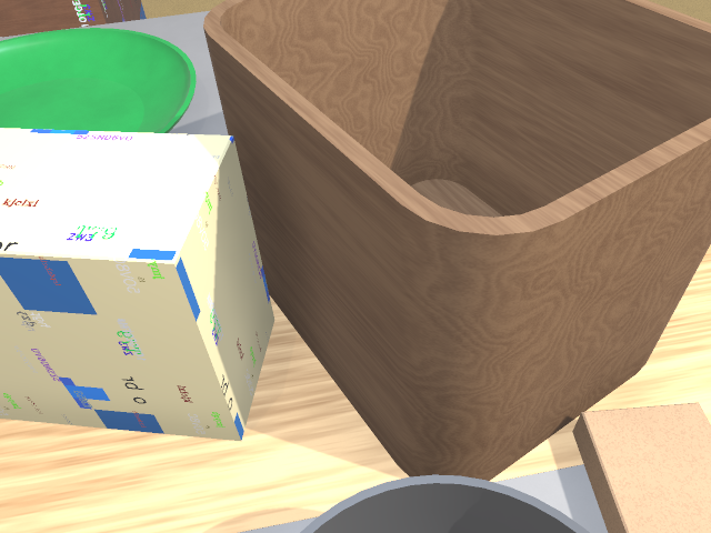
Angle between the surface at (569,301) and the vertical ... 0°
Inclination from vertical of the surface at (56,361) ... 0°
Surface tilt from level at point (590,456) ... 90°
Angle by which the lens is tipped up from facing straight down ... 44°
